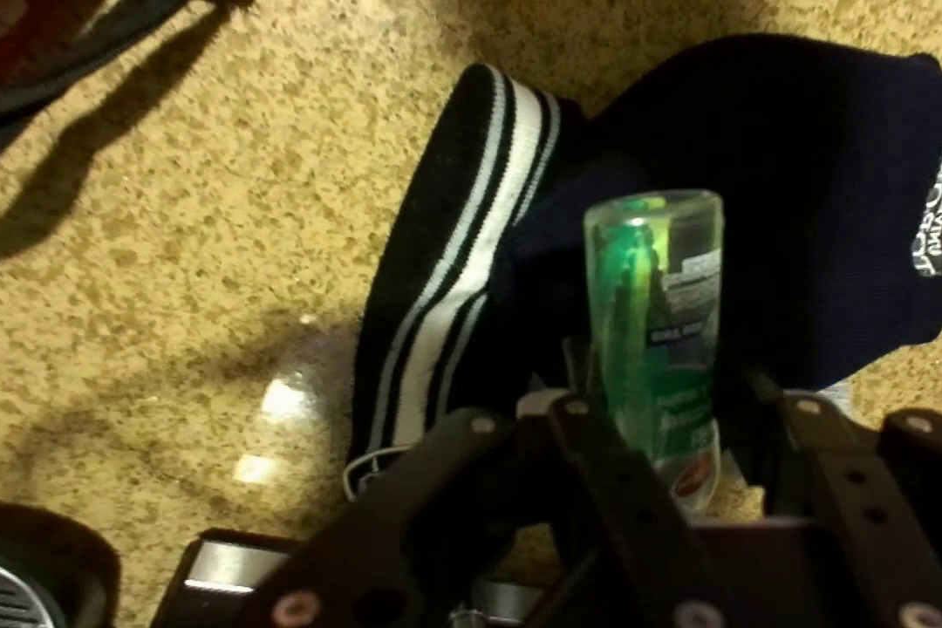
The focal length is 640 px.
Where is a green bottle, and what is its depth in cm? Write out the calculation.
Location: (658, 304)
Edge pixels: (590, 351), (715, 351)
Apparent span = 715 − 590 = 125 px
Actual span ≈ 3.1 cm
Depth = focal length × actual span ÷ apparent span = 640 × 3.1 ÷ 125 = 15.9 cm
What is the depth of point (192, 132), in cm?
26.4
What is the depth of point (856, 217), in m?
0.305
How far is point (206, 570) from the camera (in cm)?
28.8
